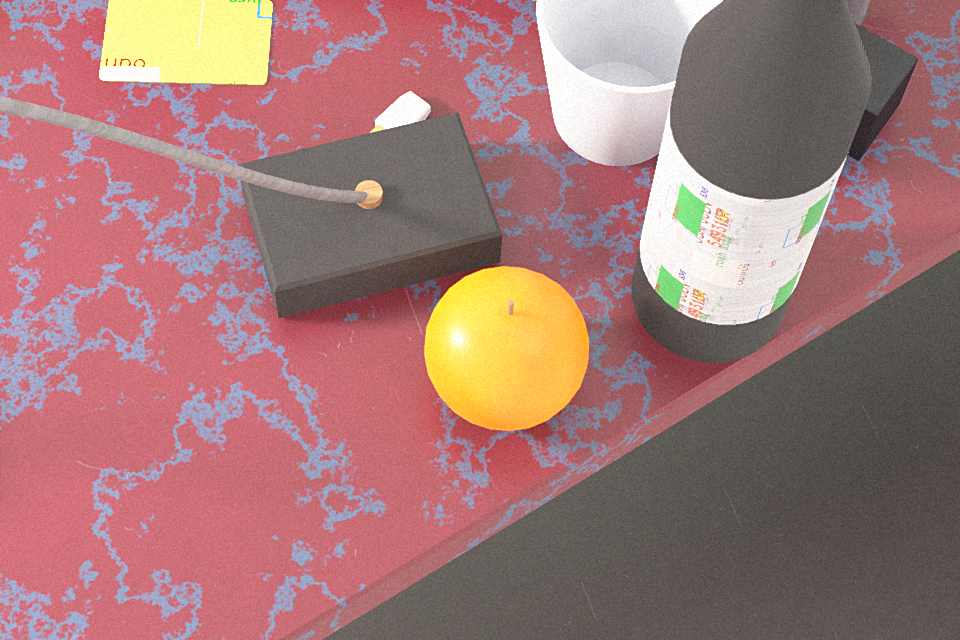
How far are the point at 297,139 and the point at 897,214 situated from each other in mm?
304

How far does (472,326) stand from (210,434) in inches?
5.47

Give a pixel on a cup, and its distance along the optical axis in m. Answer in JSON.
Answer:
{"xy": [616, 58], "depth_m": 0.938}

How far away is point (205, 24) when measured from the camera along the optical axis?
94.7 centimetres

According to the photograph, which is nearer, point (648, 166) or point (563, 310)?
point (563, 310)

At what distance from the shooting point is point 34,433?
0.838 m

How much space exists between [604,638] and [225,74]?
97.4 cm

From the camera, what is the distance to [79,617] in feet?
2.619

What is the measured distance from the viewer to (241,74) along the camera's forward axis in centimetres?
93.3

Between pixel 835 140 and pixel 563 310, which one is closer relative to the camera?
pixel 835 140

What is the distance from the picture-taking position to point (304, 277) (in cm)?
84.6

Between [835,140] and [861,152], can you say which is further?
[861,152]

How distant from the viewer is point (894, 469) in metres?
1.858

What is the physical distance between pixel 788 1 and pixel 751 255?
0.479ft

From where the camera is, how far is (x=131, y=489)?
2.712ft

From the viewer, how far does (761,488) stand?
1.844 m

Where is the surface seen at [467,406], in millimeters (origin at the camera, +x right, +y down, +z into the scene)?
(-6, 39, 806)

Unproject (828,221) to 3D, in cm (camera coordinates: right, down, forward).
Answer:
(17.4, -4.9, 90.4)
